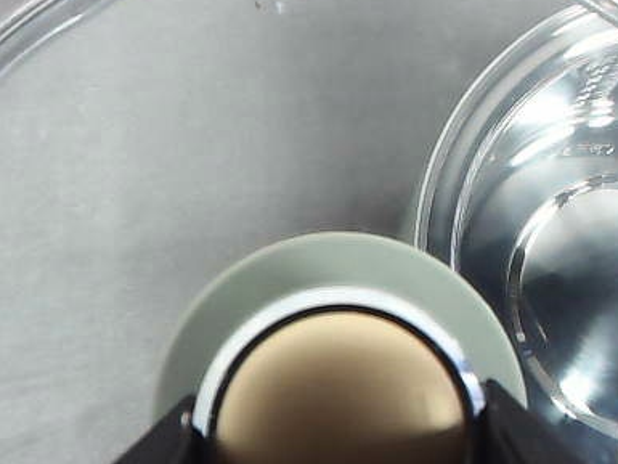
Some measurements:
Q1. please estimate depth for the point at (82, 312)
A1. about 42.8 centimetres

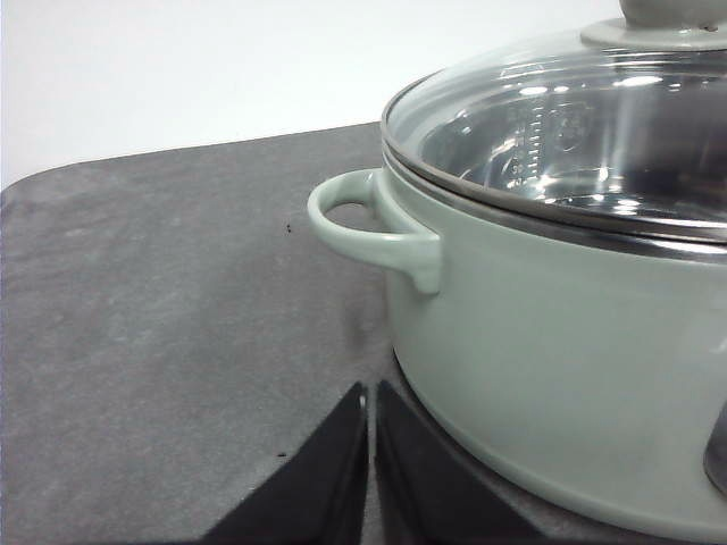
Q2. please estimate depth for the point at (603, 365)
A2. about 15.5 centimetres

